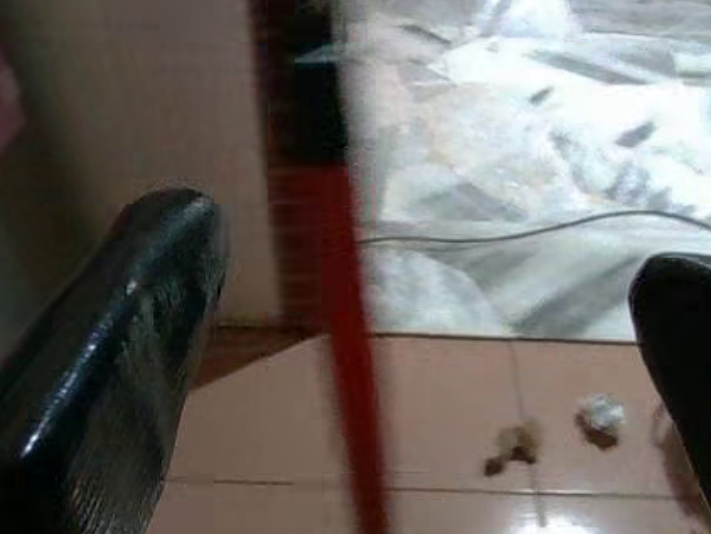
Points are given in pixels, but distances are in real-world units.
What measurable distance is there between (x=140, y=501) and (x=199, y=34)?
0.853 metres

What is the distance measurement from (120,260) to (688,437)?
0.074 meters

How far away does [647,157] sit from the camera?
152.2 centimetres

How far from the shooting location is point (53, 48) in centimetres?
87.1

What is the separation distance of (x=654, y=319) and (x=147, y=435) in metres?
0.069

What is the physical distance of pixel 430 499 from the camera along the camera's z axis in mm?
938

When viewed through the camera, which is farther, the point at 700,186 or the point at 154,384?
the point at 700,186

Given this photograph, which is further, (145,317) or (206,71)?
(206,71)

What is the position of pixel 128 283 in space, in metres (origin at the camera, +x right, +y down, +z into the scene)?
(-0.024, 0.002, 0.073)

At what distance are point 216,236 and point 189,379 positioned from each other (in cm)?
2.0

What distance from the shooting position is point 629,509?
3.021ft

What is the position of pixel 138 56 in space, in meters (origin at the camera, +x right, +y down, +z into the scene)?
(-0.276, -0.270, 0.872)

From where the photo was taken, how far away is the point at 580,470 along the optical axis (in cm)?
96.2

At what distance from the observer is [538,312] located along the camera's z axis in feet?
3.872

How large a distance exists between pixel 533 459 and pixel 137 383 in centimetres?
98.0

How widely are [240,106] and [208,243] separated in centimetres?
84.7

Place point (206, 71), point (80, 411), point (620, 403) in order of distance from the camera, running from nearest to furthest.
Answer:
point (80, 411) → point (206, 71) → point (620, 403)

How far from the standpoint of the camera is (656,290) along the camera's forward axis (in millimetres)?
96

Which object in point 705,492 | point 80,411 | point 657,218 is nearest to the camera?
point 80,411

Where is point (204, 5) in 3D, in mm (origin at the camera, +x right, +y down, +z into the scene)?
(-184, -320, 828)

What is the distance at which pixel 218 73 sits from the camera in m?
0.878

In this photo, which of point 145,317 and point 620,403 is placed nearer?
point 145,317

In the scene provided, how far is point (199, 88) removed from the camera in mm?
891
